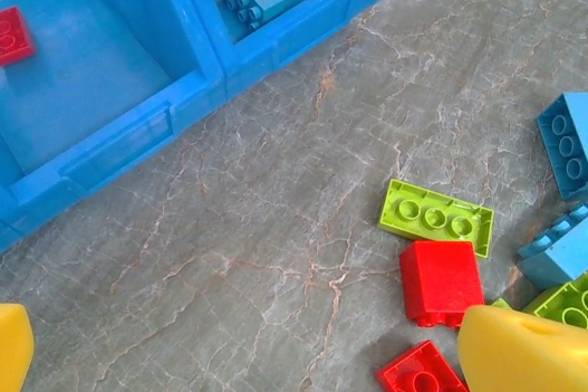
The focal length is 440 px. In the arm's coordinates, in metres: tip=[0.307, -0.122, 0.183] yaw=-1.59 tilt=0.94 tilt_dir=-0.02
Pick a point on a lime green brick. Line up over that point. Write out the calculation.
Lime green brick: pixel (571, 304)
Going straight down, the gripper lands at: (250, 368)
Offset right in the picture ≈ 0.176 m
Offset up in the picture ≈ 0.028 m
Picture right, in the arm's axes = (cos(yaw), sin(yaw)) = (cos(-1.59), sin(-1.59)) = (-0.019, -1.000)
Picture up, in the arm's axes = (-sin(yaw), cos(yaw)) = (1.000, -0.019)
Move = offset right × picture right + offset up × picture up = 0.176 × (-0.019, -1.000) + 0.028 × (1.000, -0.019) = (0.025, -0.177) m
Target = tip + move = (0.307, -0.122) + (0.025, -0.177) = (0.332, -0.299) m
Distance to move = √(0.025² + (-0.177)²) = 0.179 m
Lined up before the move (within 0.02 m)? 0.179 ≥ 0.02, so no
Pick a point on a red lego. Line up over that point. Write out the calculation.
Red lego: pixel (440, 270)
Going straight down, the gripper lands at: (250, 368)
Offset right in the picture ≈ 0.103 m
Offset up in the picture ≈ 0.045 m
Picture right, in the arm's axes = (cos(yaw), sin(yaw)) = (cos(-1.59), sin(-1.59)) = (-0.019, -1.000)
Picture up, in the arm's axes = (-sin(yaw), cos(yaw)) = (1.000, -0.019)
Move = offset right × picture right + offset up × picture up = 0.103 × (-0.019, -1.000) + 0.045 × (1.000, -0.019) = (0.043, -0.104) m
Target = tip + move = (0.307, -0.122) + (0.043, -0.104) = (0.350, -0.226) m
Distance to move = √(0.043² + (-0.104)²) = 0.113 m
Lined up before the move (within 0.02 m)? 0.113 ≥ 0.02, so no
